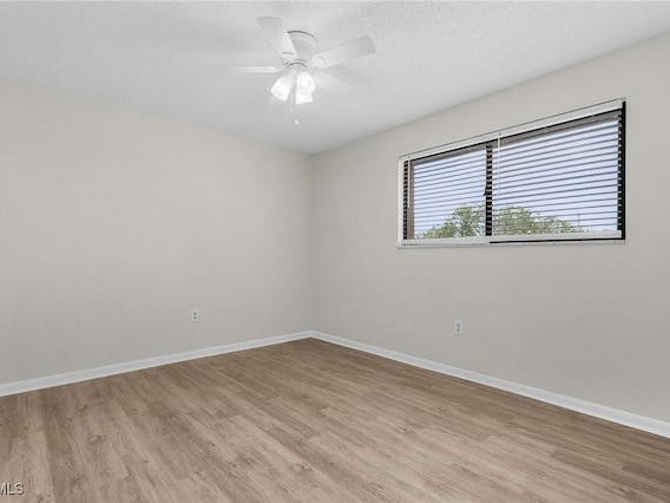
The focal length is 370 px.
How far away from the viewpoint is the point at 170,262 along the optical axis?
148 inches

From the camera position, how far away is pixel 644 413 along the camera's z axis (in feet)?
8.04

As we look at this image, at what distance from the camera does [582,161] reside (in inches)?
110

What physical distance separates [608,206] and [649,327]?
833mm

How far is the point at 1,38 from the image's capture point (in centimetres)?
232

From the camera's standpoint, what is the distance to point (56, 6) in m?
2.03

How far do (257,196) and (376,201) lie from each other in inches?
57.2

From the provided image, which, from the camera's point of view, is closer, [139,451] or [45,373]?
[139,451]

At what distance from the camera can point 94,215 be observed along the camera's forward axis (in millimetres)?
3285

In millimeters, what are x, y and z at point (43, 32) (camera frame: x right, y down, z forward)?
(-1844, -1380, 2260)

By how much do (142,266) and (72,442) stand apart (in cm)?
177

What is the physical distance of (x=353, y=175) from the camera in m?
4.56

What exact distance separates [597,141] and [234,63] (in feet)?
8.72

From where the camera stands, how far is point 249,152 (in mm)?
4447

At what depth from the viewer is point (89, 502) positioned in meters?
1.61

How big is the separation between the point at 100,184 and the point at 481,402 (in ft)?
12.2

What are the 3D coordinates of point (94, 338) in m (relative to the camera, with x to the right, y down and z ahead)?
(-2.18, 0.78, 3.26)

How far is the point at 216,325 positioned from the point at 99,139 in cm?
218

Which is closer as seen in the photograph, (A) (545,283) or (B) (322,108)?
(A) (545,283)

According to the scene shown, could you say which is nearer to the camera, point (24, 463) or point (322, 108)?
point (24, 463)

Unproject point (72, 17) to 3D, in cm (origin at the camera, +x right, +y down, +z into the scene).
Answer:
(-155, -138, 211)

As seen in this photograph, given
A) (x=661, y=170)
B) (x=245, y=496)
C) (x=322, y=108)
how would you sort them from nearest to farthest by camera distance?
1. (x=245, y=496)
2. (x=661, y=170)
3. (x=322, y=108)

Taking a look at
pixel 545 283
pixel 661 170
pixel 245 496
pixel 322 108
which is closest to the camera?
pixel 245 496
